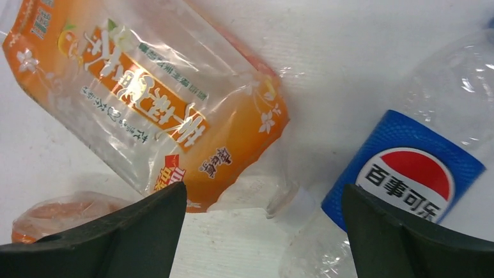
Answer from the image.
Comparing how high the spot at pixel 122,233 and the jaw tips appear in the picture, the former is lower.
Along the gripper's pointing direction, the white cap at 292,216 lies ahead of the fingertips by 0.020 m.
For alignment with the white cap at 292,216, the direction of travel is right.
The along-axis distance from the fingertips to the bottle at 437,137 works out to 0.023 m.
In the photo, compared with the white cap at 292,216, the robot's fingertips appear higher.
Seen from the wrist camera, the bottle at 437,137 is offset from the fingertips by 0.097 m to the right.
